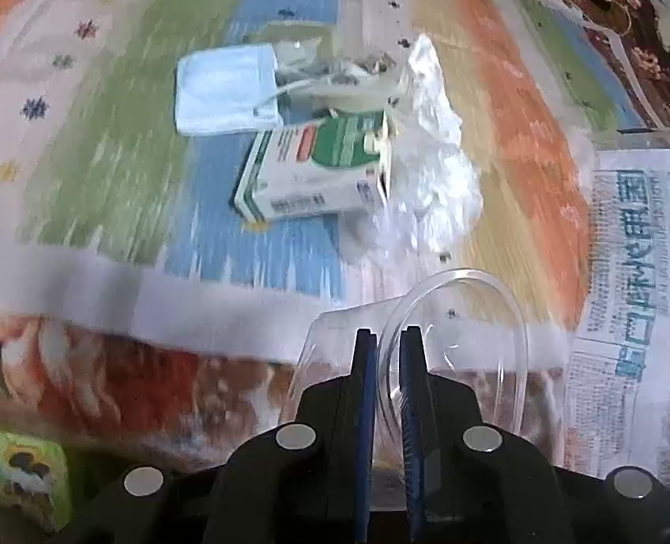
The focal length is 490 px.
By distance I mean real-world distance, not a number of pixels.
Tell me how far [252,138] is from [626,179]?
0.282 m

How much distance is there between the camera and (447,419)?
0.088 meters

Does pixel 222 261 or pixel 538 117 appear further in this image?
pixel 538 117

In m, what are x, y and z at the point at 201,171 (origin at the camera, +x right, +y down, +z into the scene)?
(-0.097, -0.070, 0.335)

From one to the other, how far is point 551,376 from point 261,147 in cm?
27.7

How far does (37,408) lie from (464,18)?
2.376 feet

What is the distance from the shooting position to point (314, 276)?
31.8 cm

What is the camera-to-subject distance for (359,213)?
1.019 feet

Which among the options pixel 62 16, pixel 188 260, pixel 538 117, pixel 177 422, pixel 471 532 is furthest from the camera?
pixel 538 117

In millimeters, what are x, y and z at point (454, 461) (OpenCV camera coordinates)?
(20, 33, 78)

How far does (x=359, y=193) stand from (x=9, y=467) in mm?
492

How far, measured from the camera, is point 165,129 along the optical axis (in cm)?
34.2

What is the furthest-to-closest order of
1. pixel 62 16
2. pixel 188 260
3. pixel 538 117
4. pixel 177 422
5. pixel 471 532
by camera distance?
1. pixel 538 117
2. pixel 62 16
3. pixel 188 260
4. pixel 177 422
5. pixel 471 532

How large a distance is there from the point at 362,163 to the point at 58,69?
0.269 metres

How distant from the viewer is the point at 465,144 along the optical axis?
1.541 ft

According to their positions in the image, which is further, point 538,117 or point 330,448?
point 538,117

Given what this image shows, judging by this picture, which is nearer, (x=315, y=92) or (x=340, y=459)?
(x=340, y=459)

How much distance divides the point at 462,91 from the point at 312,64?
0.196m

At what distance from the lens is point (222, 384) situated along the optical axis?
271mm

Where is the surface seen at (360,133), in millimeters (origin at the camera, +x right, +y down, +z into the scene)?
(16, -90, 308)

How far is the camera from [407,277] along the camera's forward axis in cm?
34.5

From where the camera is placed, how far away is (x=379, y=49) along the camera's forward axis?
1.638 ft

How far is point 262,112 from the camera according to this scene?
0.367m
